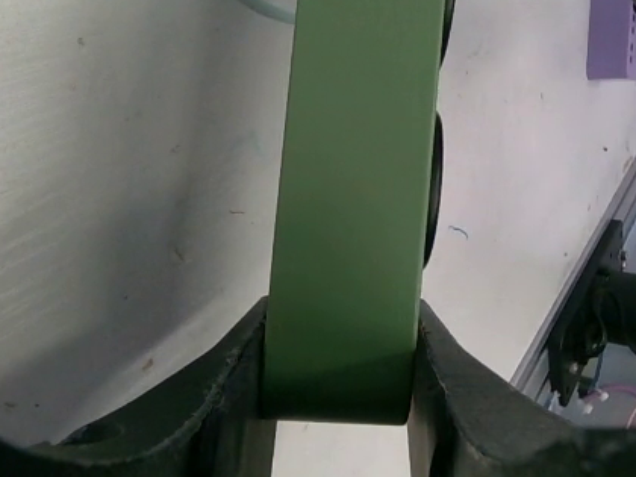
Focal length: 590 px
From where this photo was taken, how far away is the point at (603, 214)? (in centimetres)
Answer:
53
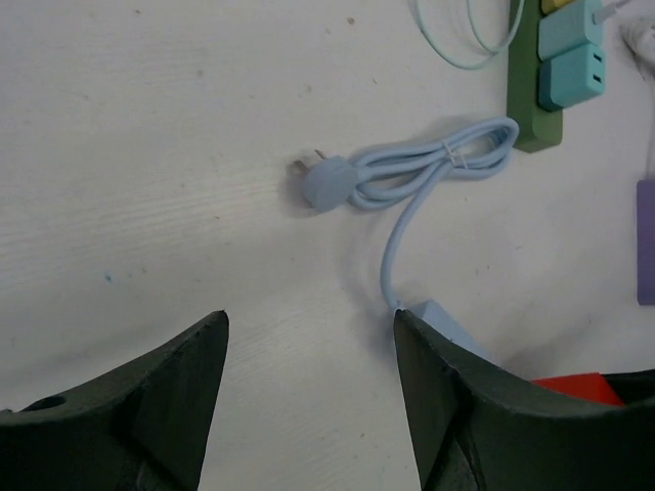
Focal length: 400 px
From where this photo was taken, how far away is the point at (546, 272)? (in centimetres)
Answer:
40
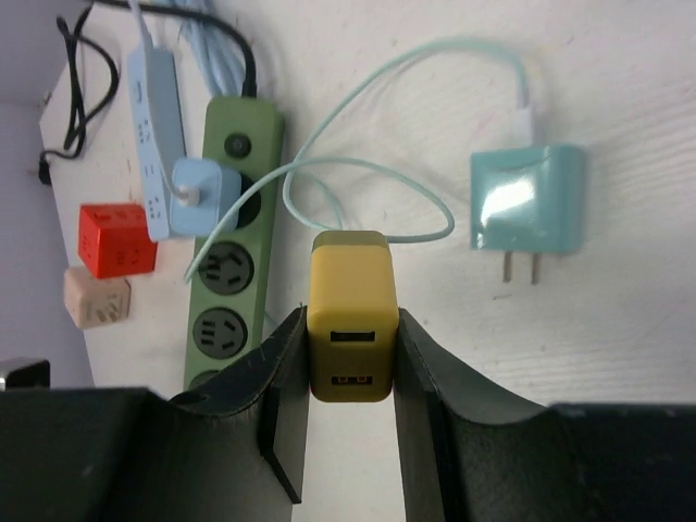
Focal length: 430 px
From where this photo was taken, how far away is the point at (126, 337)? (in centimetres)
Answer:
55
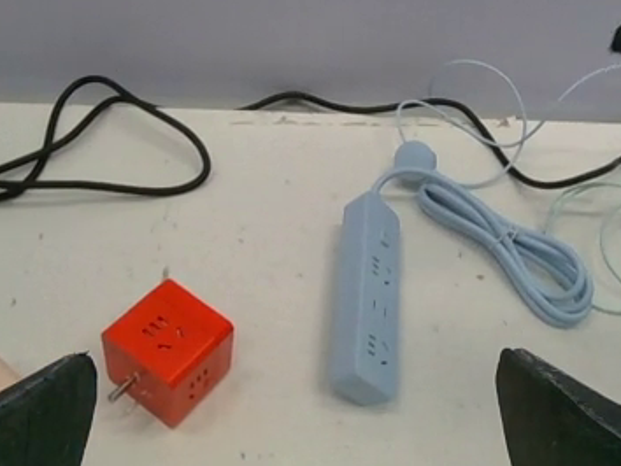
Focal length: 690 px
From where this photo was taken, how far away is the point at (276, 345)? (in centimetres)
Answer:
49
